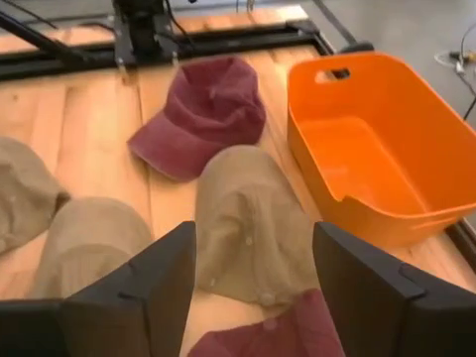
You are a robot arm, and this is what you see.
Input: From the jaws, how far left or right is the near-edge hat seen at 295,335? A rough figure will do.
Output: Right 2 in
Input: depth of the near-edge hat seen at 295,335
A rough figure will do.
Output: Around 13 in
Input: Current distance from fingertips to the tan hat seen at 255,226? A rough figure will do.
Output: Around 11 in
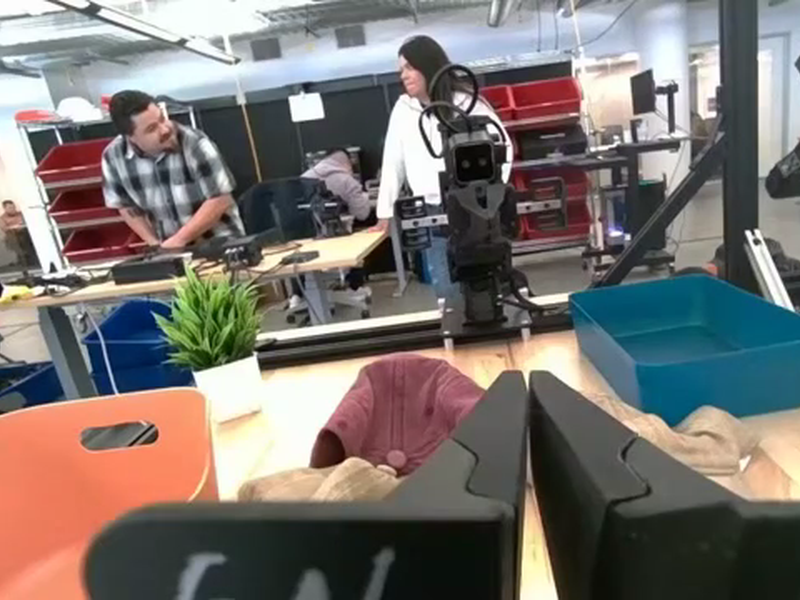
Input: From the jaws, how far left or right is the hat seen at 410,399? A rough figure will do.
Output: Left 3 in
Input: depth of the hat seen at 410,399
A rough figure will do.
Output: Around 20 in
